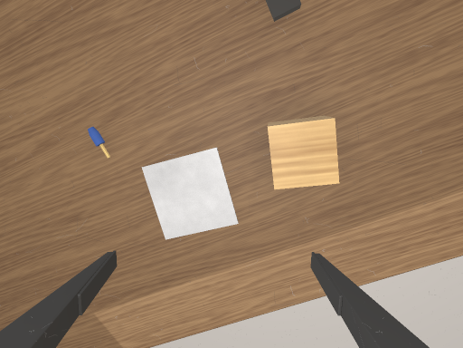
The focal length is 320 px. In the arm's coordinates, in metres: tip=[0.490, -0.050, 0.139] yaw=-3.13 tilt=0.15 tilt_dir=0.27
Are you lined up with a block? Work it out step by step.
Block: at (304, 152)
Spot straight below the gripper: (247, 170)
Offset right in the image ≈ 0.055 m
Offset up in the image ≈ 0.031 m
Image right, in the arm's axes = (cos(yaw), sin(yaw)) = (cos(-3.13), sin(-3.13)) = (-1.000, -0.012)
Image up, in the arm's axes = (-sin(yaw), cos(yaw)) = (0.012, -1.000)
Move = offset right · image right + offset up · image up = 0.055 · (-1.000, -0.012) + 0.031 · (0.012, -1.000) = (-0.055, -0.032) m
Target = tip + move = (0.490, -0.050) + (-0.055, -0.032) = (0.435, -0.082) m
Length of the move = √((-0.055)² + (-0.032)²) = 0.064 m
Lined up (within 0.02 m)? 0.064 ≥ 0.02, so no
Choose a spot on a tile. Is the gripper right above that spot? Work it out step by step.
Tile: at (191, 194)
Spot straight below the gripper: (247, 170)
Offset right in the image ≈ -0.064 m
Offset up in the image ≈ -0.031 m
Image right, in the arm's axes = (cos(yaw), sin(yaw)) = (cos(-3.13), sin(-3.13)) = (-1.000, -0.012)
Image up, in the arm's axes = (-sin(yaw), cos(yaw)) = (0.012, -1.000)
Move = offset right · image right + offset up · image up = -0.064 · (-1.000, -0.012) + (-0.031) · (0.012, -1.000) = (0.064, 0.032) m
Target = tip + move = (0.490, -0.050) + (0.064, 0.032) = (0.554, -0.018) m
Length of the move = √(0.064² + 0.032²) = 0.072 m
Lined up (within 0.02 m)? 0.072 ≥ 0.02, so no
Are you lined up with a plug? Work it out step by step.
Plug: at (98, 140)
Spot straight below the gripper: (247, 170)
Offset right in the image ≈ -0.170 m
Offset up in the image ≈ 0.030 m
Image right, in the arm's axes = (cos(yaw), sin(yaw)) = (cos(-3.13), sin(-3.13)) = (-1.000, -0.012)
Image up, in the arm's axes = (-sin(yaw), cos(yaw)) = (0.012, -1.000)
Move = offset right · image right + offset up · image up = -0.170 · (-1.000, -0.012) + 0.030 · (0.012, -1.000) = (0.170, -0.028) m
Target = tip + move = (0.490, -0.050) + (0.170, -0.028) = (0.660, -0.078) m
Length of the move = √(0.170² + (-0.028)²) = 0.172 m
Lined up (within 0.02 m)? 0.172 ≥ 0.02, so no
